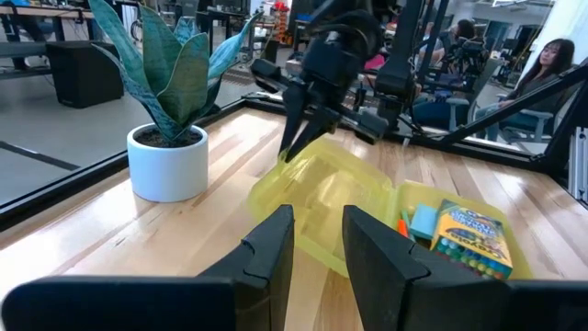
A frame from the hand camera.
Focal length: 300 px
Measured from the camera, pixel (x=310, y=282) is 28.7 centimetres away.
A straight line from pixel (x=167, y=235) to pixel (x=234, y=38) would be 23.4 centimetres long.
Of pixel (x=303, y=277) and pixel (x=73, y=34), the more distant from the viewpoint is pixel (x=73, y=34).
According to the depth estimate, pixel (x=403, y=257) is 6.7 centimetres from the camera.
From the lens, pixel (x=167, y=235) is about 31.6 centimetres away.
